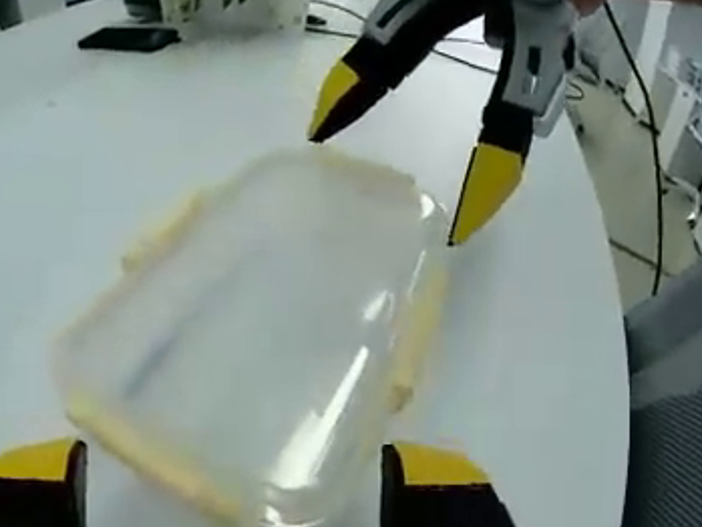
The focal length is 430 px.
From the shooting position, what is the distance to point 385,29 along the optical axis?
206 mm

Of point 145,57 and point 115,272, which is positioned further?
point 145,57

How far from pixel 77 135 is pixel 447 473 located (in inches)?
15.71

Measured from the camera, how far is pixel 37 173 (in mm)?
276

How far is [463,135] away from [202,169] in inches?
11.03

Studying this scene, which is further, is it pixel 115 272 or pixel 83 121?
pixel 83 121

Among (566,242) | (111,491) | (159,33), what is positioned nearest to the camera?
(111,491)

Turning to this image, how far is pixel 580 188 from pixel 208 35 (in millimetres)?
580

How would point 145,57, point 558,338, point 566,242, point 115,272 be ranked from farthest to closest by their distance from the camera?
point 145,57, point 566,242, point 558,338, point 115,272

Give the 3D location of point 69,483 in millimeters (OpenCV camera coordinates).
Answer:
(-59, 52, 71)

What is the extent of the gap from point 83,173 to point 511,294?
1.097 ft

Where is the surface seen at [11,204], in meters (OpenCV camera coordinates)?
(-0.254, -0.045, 0.245)

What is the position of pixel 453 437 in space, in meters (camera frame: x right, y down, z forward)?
(0.055, 0.085, 0.196)

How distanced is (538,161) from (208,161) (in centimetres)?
34.9

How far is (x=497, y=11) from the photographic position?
192mm

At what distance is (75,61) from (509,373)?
64.6cm

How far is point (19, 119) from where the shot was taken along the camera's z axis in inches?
13.24

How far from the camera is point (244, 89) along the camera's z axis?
1.433 ft

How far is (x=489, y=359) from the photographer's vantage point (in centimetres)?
23.5

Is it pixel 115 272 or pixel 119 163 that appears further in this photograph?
pixel 119 163

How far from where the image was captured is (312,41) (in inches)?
24.16

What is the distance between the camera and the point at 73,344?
17.8cm

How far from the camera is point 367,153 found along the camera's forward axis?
14.59 inches
